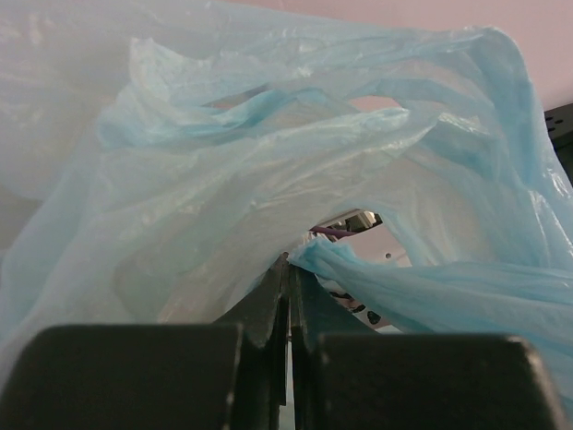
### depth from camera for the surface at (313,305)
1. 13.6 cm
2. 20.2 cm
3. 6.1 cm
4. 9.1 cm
4

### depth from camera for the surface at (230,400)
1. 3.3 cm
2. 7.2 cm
1

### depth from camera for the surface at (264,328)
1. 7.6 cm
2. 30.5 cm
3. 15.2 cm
1

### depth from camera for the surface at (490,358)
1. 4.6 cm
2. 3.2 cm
2

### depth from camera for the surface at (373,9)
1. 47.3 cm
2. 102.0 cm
1

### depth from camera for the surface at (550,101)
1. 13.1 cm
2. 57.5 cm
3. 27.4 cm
2

